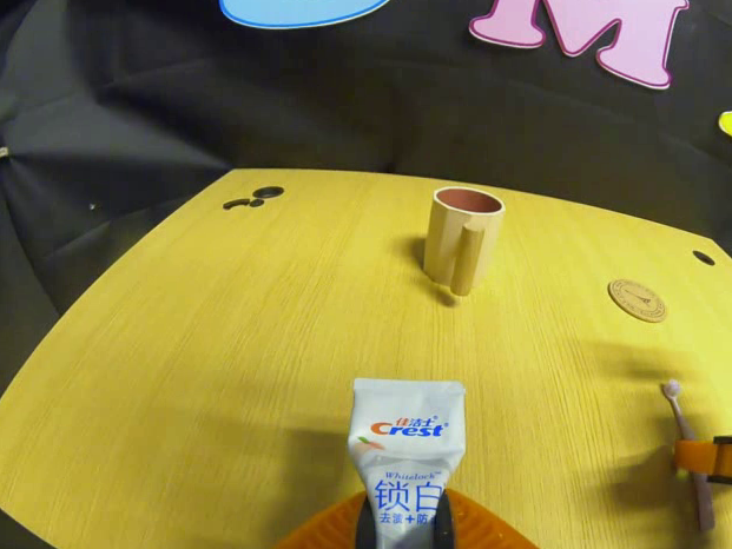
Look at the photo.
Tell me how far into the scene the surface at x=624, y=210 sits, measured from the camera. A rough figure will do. About 62 cm.
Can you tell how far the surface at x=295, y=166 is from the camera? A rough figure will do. 71 cm, roughly.
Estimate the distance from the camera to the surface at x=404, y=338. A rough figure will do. Close to 34 cm.
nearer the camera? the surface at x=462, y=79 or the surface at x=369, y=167 The surface at x=462, y=79, it seems.
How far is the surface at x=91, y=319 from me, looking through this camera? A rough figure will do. The surface at x=91, y=319 sits about 36 cm away.
